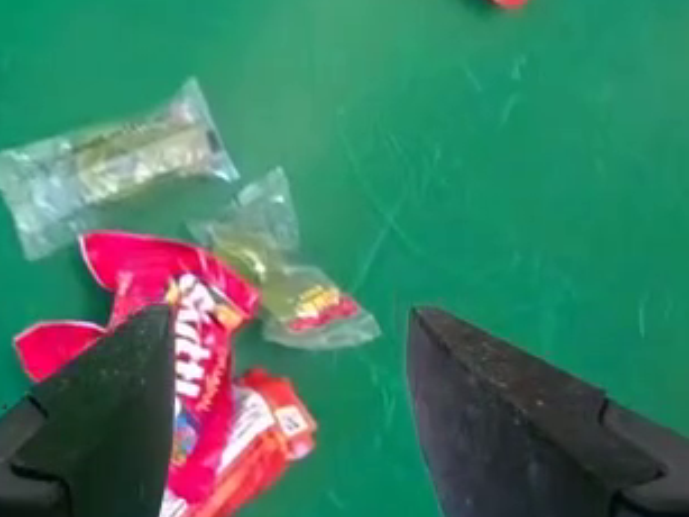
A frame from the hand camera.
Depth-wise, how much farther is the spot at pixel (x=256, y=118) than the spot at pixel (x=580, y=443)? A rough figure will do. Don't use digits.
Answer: one hundred ninety-six millimetres
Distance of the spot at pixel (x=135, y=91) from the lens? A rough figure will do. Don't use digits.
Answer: two hundred forty-nine millimetres
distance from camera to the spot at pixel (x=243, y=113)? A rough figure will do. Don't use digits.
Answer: two hundred sixty-six millimetres
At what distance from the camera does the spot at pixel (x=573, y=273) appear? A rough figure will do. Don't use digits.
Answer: three hundred seventeen millimetres
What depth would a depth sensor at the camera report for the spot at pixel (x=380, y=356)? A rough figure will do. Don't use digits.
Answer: two hundred seventy-six millimetres
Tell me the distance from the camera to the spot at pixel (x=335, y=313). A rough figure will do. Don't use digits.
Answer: two hundred thirty-nine millimetres
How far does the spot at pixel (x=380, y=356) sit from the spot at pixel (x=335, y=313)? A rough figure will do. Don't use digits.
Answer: forty-four millimetres
